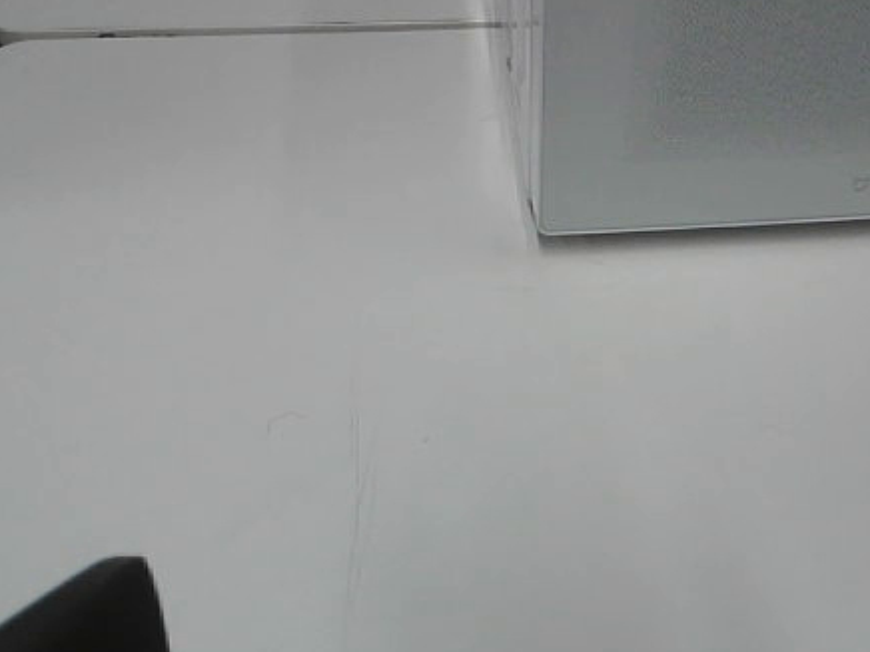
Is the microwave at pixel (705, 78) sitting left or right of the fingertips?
right

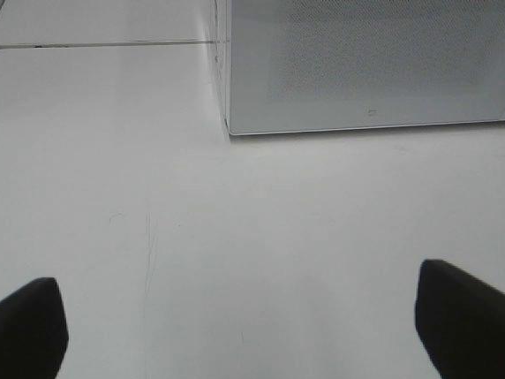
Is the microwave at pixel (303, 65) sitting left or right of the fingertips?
right

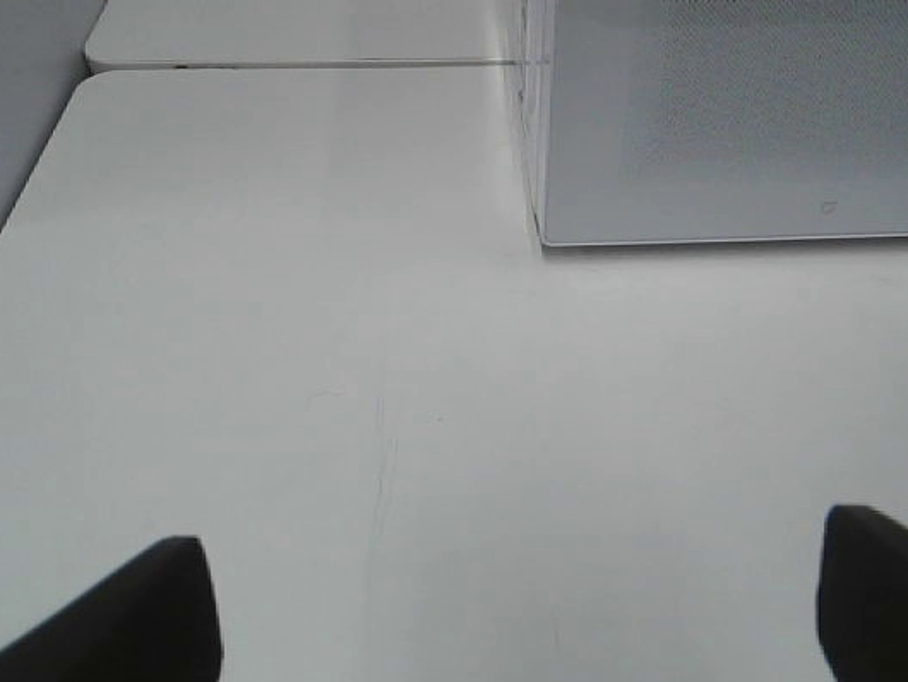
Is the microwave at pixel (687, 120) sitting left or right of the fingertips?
right

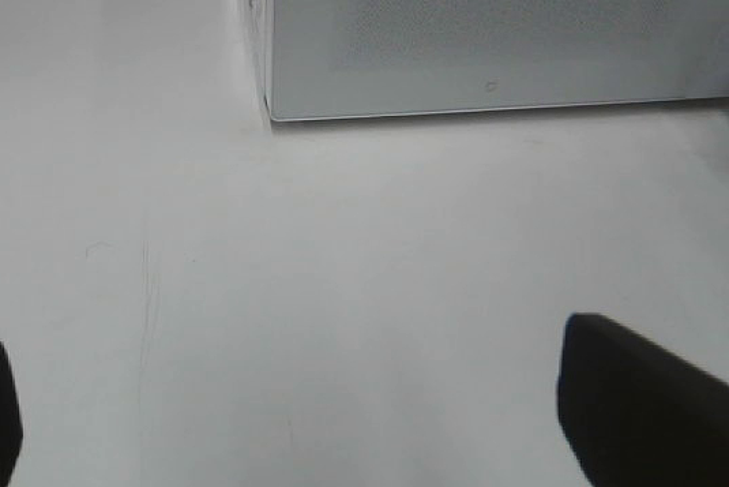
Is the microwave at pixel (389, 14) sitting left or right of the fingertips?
right

